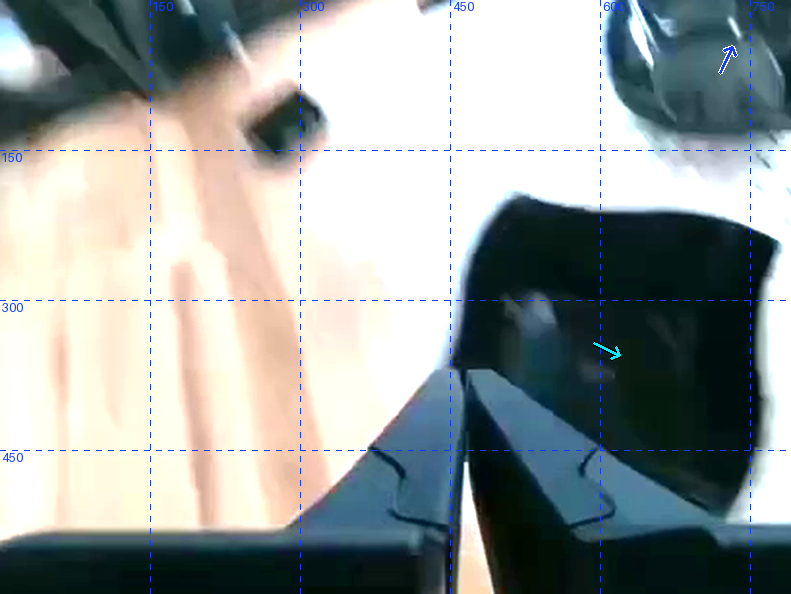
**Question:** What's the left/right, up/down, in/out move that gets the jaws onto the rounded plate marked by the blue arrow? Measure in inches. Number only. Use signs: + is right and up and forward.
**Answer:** (4.3, 2.3, 6.2)

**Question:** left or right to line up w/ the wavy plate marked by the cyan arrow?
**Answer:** right

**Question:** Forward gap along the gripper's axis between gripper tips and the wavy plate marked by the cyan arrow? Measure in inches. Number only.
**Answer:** 3.2

